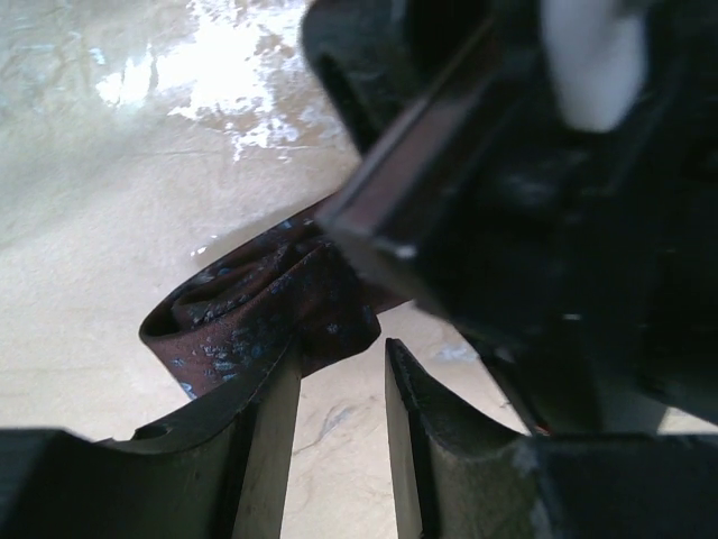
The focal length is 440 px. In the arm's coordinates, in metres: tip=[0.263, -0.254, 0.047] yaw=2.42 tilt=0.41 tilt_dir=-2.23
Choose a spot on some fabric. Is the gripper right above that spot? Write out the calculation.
Fabric: at (287, 283)
Where the gripper would land: (342, 343)
Gap right in the image ≈ -0.017 m
Gap up in the image ≈ 0.024 m
Image right, in the arm's axes = (cos(yaw), sin(yaw)) = (cos(2.42), sin(2.42)) = (-0.751, 0.661)
Image up, in the arm's axes = (-sin(yaw), cos(yaw)) = (-0.661, -0.751)
Move = gap right · image right + gap up · image up = -0.017 · (-0.751, 0.661) + 0.024 · (-0.661, -0.751) = (-0.003, -0.029) m
Target = tip + move = (0.263, -0.254) + (-0.003, -0.029) = (0.260, -0.283) m
Length of the move = √((-0.003)² + (-0.029)²) = 0.029 m
Lined up (within 0.02 m)? 0.029 ≥ 0.02, so no
